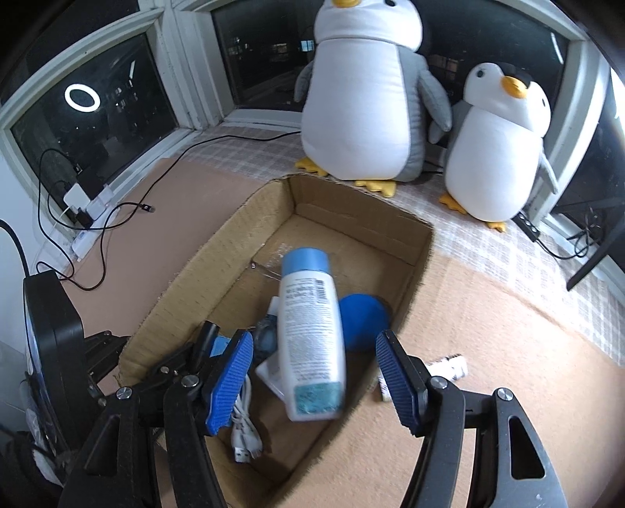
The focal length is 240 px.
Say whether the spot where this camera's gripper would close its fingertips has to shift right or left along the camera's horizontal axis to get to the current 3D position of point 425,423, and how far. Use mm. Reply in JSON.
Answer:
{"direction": "right", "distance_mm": 34}

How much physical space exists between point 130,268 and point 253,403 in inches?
10.29

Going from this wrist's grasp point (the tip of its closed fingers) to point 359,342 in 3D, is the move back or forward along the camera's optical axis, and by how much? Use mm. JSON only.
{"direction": "forward", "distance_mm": 57}

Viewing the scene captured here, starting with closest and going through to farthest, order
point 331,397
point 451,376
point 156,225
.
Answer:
1. point 331,397
2. point 451,376
3. point 156,225

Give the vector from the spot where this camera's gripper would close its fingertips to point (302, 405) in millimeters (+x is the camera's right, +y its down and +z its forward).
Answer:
(-8, 47, 7)

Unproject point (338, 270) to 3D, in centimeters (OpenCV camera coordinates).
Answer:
(2.5, -0.2, 23.7)

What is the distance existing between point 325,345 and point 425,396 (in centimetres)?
9.9

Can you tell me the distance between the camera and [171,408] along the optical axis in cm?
5.6

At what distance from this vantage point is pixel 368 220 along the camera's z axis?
23.0cm

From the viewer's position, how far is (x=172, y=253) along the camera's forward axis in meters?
0.280

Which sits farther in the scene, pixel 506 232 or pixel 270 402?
pixel 506 232

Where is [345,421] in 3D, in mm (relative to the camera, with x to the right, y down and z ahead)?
(18, 86, 121)

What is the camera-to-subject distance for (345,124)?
0.238 m

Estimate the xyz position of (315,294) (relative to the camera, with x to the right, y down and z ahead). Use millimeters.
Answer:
(2, 16, 185)

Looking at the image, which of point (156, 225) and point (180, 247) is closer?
point (180, 247)

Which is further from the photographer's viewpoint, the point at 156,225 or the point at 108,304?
the point at 156,225

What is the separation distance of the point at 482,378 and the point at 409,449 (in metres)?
0.095

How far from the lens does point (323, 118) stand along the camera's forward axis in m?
0.251

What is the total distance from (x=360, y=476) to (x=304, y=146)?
0.389 m

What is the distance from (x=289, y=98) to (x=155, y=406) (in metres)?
0.528

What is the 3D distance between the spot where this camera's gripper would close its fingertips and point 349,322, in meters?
0.070

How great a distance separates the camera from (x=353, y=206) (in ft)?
0.746

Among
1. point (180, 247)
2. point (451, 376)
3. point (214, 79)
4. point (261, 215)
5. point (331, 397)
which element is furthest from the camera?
point (214, 79)

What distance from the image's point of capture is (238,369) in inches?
3.62

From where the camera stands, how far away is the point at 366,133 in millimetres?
236

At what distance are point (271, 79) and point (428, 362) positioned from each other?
0.546m

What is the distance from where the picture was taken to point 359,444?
159mm
